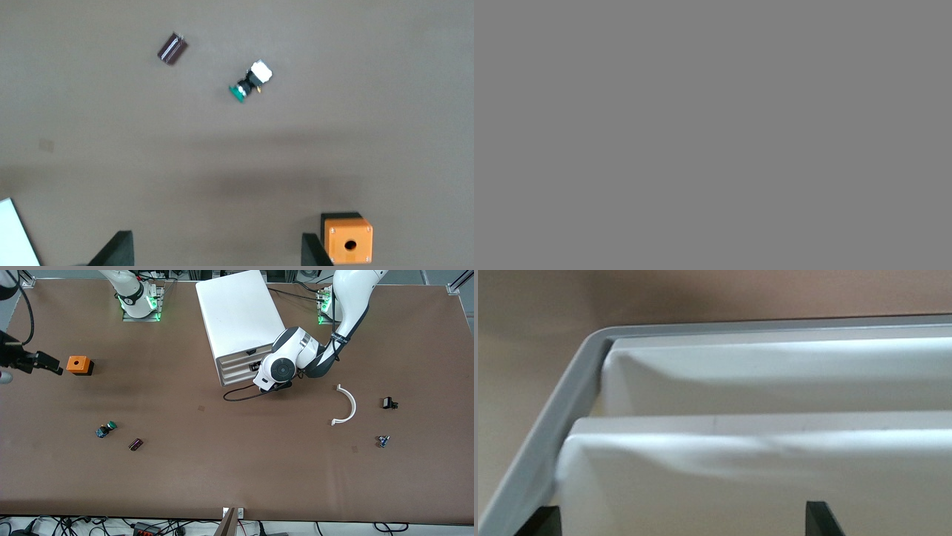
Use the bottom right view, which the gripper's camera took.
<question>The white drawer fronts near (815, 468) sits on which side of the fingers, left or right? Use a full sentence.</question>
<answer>Relative to the end effector, the white drawer fronts near (815, 468) falls on the right.</answer>
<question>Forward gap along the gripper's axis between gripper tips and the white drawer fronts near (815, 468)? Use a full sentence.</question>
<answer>The along-axis distance from the fingertips to the white drawer fronts near (815, 468) works out to 2.0 centimeters.</answer>
